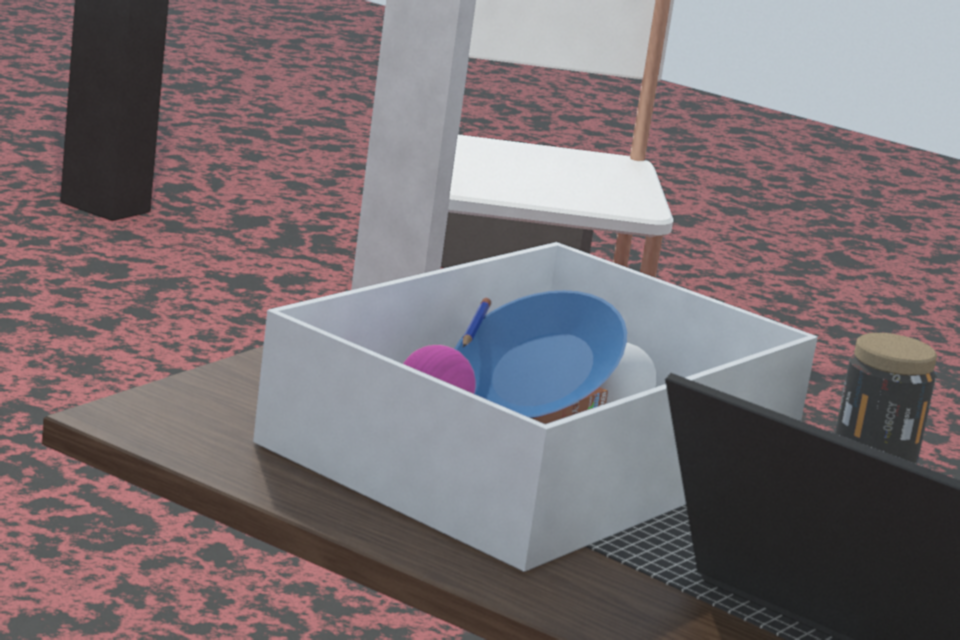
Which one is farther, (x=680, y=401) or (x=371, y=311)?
(x=371, y=311)

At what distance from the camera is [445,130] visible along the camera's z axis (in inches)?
131.75

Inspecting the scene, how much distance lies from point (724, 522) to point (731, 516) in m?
0.013

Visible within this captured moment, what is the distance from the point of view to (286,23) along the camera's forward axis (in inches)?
272.32

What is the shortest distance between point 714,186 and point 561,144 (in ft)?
1.529

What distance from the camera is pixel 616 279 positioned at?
6.757 ft

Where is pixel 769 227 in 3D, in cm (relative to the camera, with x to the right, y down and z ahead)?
(72.1, -23.1, 535.9)

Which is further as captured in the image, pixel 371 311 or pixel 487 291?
pixel 487 291

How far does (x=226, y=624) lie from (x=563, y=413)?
121.5 cm

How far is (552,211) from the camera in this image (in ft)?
11.622

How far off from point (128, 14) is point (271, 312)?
2861 mm

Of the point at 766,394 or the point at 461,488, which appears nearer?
the point at 461,488

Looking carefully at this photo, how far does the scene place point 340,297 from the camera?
1864mm

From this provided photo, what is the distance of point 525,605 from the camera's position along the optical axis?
5.312 ft

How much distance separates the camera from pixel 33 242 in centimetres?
447.4

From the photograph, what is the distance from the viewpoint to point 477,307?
79.78 inches

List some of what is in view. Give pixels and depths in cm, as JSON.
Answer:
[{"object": "pencil", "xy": [476, 321], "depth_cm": 193.3}, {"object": "plate", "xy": [545, 350], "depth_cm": 192.7}]

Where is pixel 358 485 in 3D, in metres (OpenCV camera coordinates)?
(-0.100, 0.136, 1.770)
